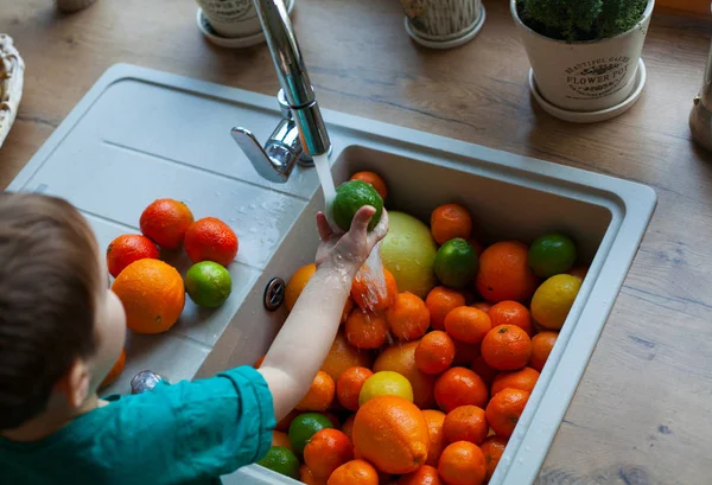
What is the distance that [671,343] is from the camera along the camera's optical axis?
91 cm

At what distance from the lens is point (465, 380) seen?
1062 millimetres

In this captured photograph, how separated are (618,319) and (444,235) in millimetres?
339

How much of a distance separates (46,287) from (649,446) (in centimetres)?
63

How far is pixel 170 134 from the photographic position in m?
1.32

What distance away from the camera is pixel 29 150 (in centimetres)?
137

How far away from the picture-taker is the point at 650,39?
48.8 inches

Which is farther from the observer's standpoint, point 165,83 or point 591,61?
point 165,83

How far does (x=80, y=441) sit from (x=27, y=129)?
884 mm

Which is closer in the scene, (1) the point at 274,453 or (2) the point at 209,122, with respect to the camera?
(1) the point at 274,453

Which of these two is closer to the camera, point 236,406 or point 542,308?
point 236,406

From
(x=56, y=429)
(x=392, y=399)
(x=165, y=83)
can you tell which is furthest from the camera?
(x=165, y=83)

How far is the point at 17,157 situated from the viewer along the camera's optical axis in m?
1.37

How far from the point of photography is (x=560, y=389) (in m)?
0.89

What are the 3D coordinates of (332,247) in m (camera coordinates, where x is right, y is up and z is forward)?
(-0.03, -0.01, 0.94)

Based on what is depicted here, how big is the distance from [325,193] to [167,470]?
442 millimetres

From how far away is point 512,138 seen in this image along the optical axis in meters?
1.17

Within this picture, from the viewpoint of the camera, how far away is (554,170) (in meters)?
1.11

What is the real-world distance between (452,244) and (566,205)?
0.17m

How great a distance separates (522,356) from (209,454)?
0.47m

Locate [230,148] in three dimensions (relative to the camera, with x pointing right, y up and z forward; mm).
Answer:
(-204, 153, 1270)

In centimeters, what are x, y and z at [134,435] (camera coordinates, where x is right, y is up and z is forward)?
(-20, -17, 70)

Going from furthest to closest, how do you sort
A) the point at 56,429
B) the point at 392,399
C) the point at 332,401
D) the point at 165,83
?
the point at 165,83
the point at 332,401
the point at 392,399
the point at 56,429
